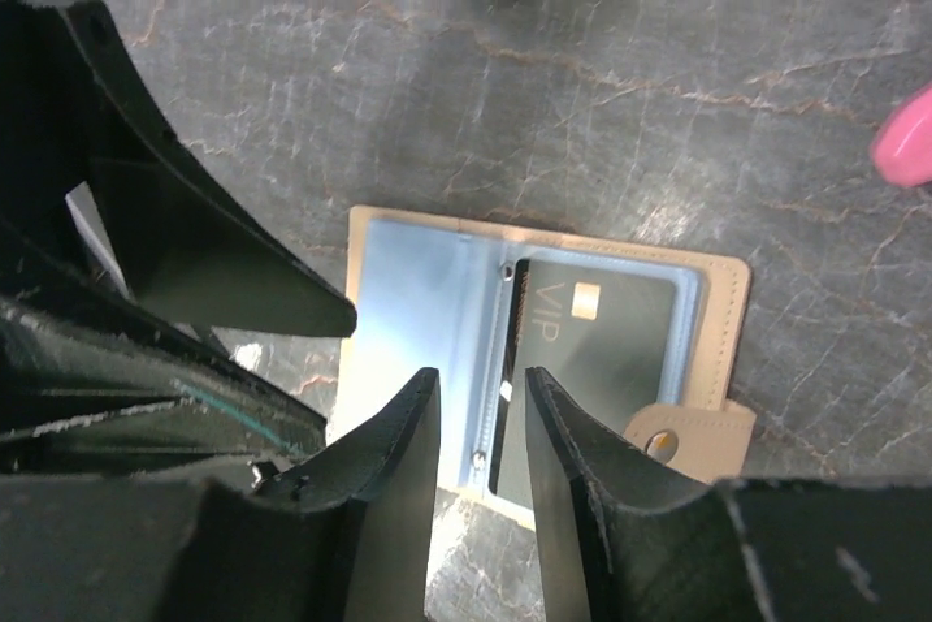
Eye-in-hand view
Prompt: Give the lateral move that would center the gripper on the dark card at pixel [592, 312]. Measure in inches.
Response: 1.4 right

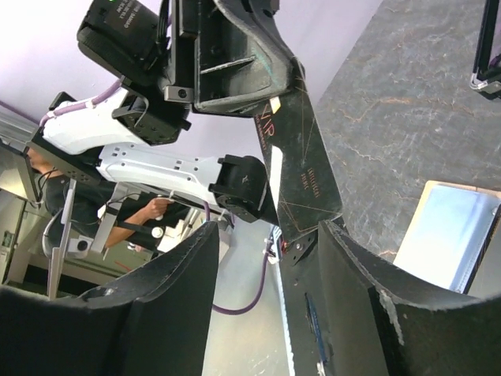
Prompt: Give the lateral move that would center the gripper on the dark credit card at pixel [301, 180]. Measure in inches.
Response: 0.6 right

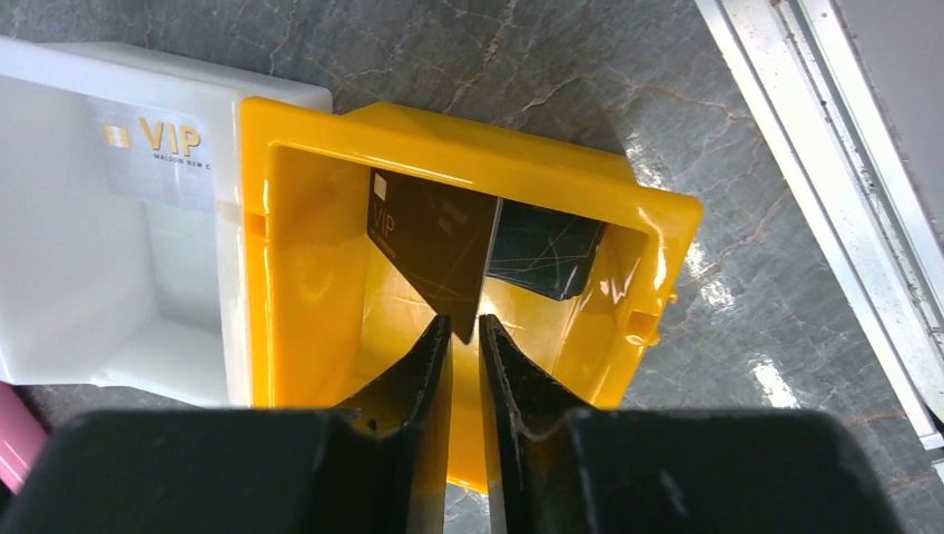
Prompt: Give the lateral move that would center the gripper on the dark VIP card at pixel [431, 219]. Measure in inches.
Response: 0.5 left

